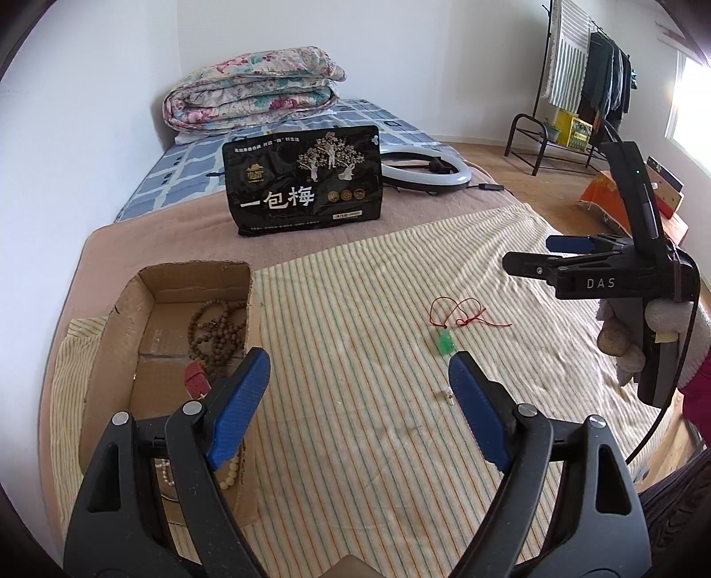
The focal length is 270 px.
Question: Point column 333, row 478 vs point column 235, row 164, which is nearer the lens?
Answer: point column 333, row 478

Question: Report the depth value at point column 321, row 226. Answer in cm.
Answer: 43.0

Question: Work out how far point column 465, row 398 is from the camera's viewpoint. Answer in cm.
Answer: 9.6

Question: Depth comparison between point column 320, row 174 and point column 436, row 53: which is farther?
Answer: point column 436, row 53

Question: Not the pixel distance, the real one: how far is point column 333, row 478 from point column 436, row 53? Answer in cm.
Answer: 200.5

Question: How far is point column 464, row 192 from where the picture was taken? Answer in cm.
Answer: 53.2

